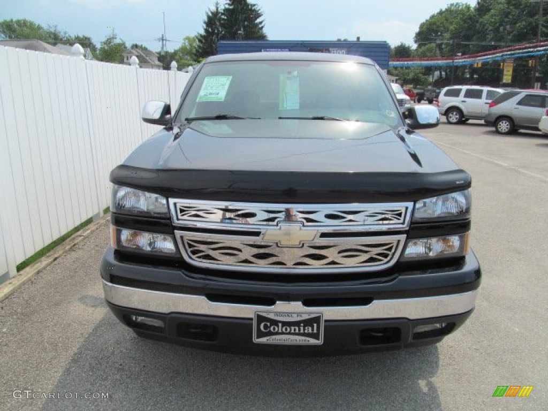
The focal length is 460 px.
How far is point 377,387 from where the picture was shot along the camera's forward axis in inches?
103

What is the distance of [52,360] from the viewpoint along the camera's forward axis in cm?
285

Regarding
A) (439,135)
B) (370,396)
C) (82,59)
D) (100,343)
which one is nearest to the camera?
(370,396)

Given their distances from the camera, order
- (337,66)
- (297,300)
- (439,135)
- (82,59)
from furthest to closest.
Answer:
(439,135) > (82,59) > (337,66) > (297,300)

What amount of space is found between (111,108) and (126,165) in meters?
4.23

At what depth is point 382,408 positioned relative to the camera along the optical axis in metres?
2.45

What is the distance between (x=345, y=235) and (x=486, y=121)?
19.4 meters

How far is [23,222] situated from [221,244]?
2804 millimetres

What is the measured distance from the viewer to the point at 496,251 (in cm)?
502

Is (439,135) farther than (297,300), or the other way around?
(439,135)

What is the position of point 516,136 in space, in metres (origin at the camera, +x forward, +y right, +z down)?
(18.05, 9.55, -2.73)

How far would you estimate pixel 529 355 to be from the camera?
299 cm

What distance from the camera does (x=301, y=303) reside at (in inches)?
83.0

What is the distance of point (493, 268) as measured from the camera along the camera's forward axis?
4.51 meters

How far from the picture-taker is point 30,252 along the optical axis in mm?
4242

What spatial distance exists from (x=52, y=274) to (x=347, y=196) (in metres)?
3.22

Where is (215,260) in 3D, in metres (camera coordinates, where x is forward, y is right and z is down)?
(2.20, -0.28, 0.27)

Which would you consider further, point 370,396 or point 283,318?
point 370,396

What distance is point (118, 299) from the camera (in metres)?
2.28

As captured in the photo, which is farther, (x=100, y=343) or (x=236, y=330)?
(x=100, y=343)

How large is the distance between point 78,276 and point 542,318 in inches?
154

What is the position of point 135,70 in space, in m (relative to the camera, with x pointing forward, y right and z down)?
(7.21, -2.18, -2.12)

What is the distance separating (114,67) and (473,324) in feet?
17.9
